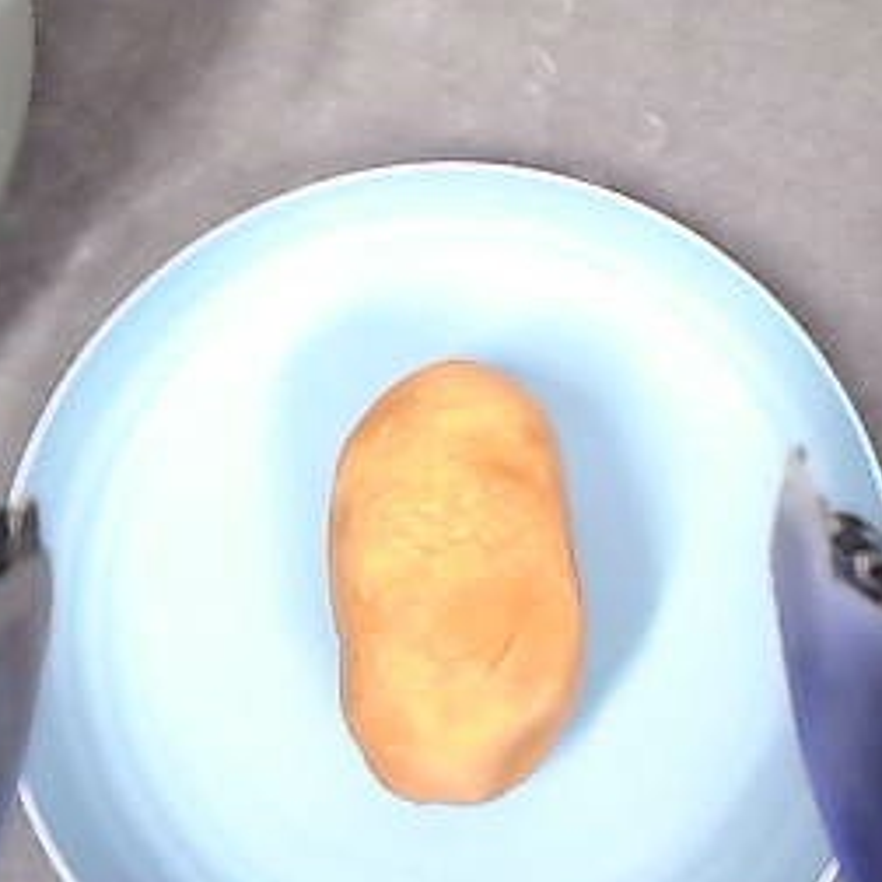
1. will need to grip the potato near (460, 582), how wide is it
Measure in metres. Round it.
0.05 metres, roughly.
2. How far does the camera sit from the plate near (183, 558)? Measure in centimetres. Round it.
It's roughly 37 centimetres from the lens.
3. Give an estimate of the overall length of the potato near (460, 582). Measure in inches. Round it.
About 3 inches.
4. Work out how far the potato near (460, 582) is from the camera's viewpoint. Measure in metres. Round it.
The potato near (460, 582) sits about 0.31 metres away.
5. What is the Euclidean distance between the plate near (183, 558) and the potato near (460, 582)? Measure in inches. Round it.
Close to 3 inches.
